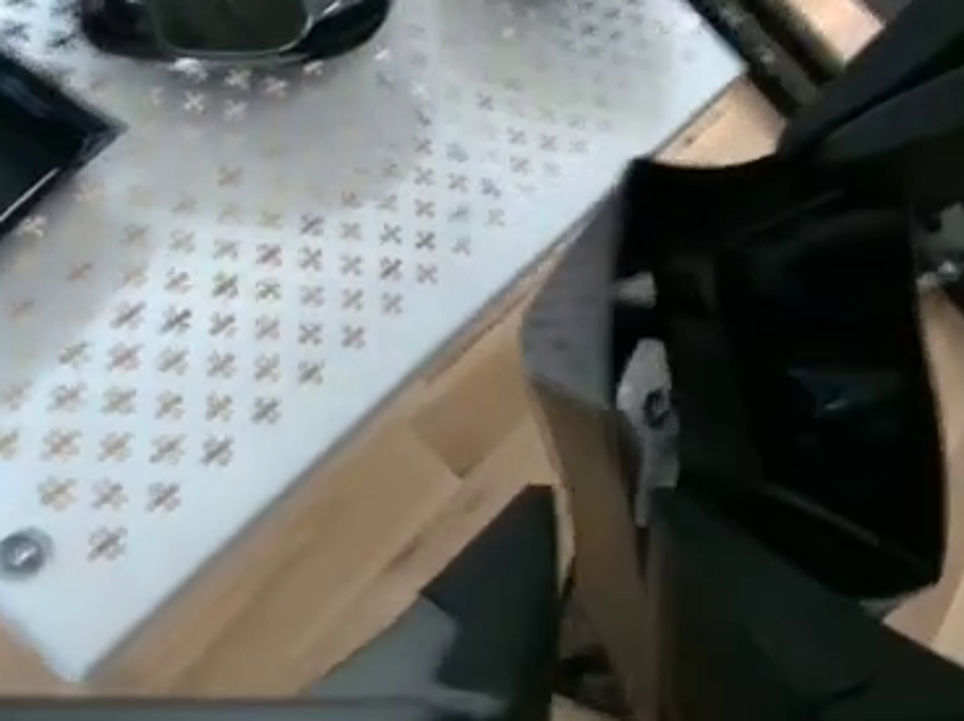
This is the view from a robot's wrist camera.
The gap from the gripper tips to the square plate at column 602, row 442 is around 0.5 inches.
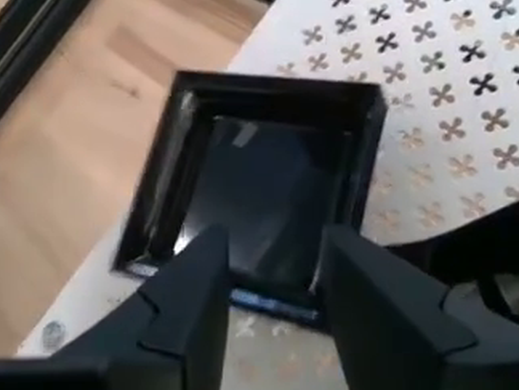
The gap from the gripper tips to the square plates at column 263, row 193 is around 1.5 inches.
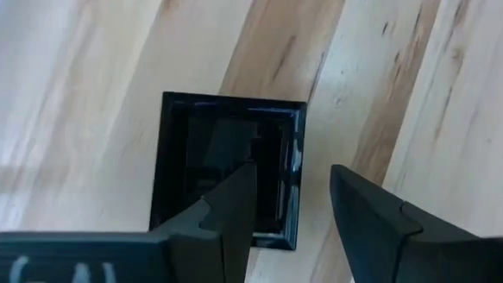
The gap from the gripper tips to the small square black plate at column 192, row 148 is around 1.8 inches.
